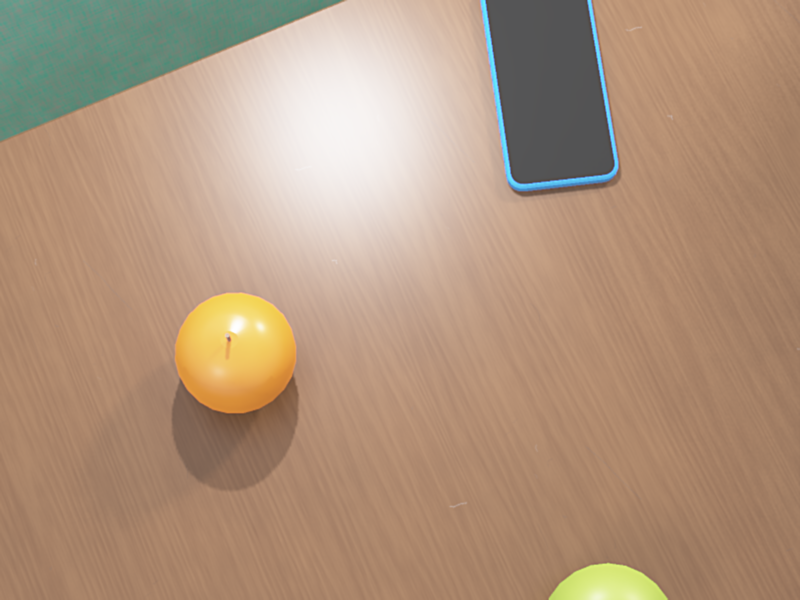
The camera is separated from the point at (x=584, y=422) by 89 centimetres.
The camera is separated from the point at (x=228, y=318) by 84 centimetres.
The camera is separated from the point at (x=89, y=546) by 87 centimetres.
